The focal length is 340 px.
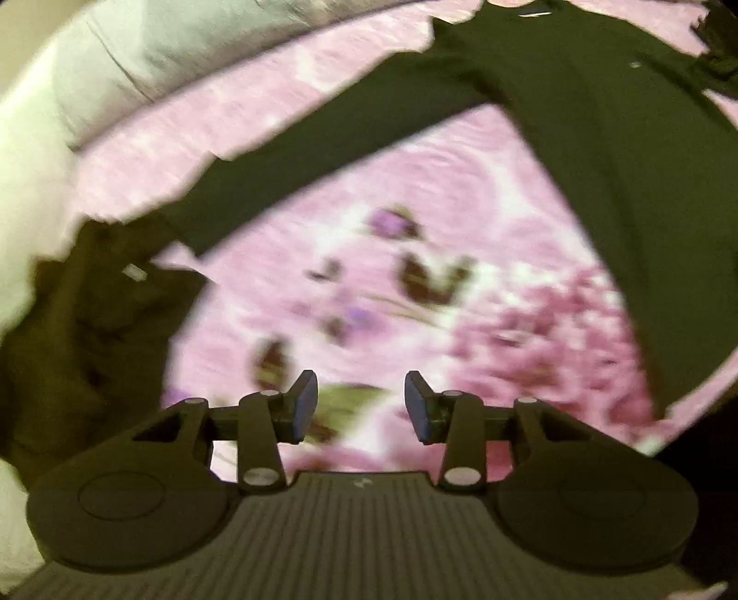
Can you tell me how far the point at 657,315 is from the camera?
0.758 feet

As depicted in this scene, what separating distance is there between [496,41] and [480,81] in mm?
123

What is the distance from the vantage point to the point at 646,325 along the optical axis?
9.11 inches

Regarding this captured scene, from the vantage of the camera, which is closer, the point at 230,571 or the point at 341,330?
the point at 230,571

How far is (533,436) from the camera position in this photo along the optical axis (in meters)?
0.075

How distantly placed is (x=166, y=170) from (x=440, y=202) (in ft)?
1.227

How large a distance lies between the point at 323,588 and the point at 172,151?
0.536m

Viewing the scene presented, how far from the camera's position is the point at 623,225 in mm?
259

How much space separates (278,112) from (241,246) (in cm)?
19.8

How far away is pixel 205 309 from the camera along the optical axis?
12.13 inches

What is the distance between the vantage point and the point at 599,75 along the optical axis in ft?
1.043

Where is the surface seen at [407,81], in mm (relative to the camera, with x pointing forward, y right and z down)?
(350, 45, -274)

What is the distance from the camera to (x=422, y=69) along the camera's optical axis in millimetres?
356

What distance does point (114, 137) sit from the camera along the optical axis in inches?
18.62

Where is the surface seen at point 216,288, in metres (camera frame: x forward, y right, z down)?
(0.313, -0.150, -0.020)

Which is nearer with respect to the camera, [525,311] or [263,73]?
[525,311]

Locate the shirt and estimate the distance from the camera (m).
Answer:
(608, 153), 0.281 m

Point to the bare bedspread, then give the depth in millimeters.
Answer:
[378, 258], 294 millimeters

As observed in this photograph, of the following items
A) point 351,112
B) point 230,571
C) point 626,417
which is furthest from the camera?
point 351,112

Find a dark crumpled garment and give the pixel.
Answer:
(87, 333)
